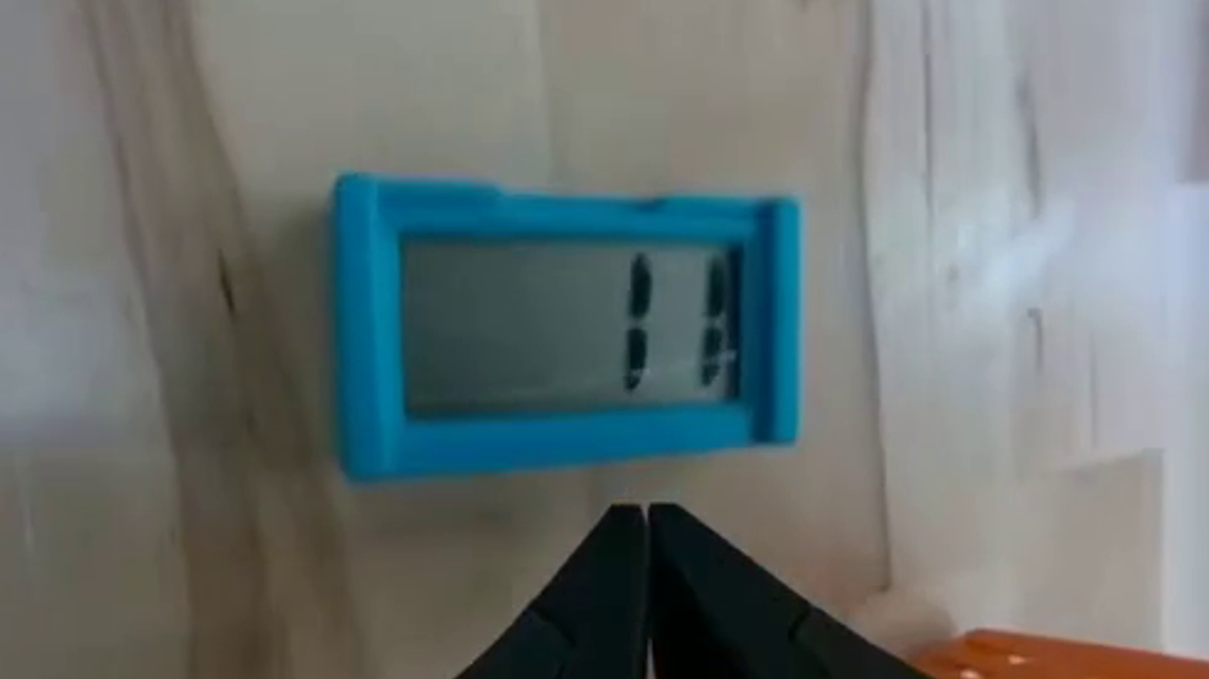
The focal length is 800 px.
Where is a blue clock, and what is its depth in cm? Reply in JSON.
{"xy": [567, 328], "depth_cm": 10.7}
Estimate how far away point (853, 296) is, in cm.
13.9
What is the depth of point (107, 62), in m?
0.095
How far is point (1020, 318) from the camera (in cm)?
15.5
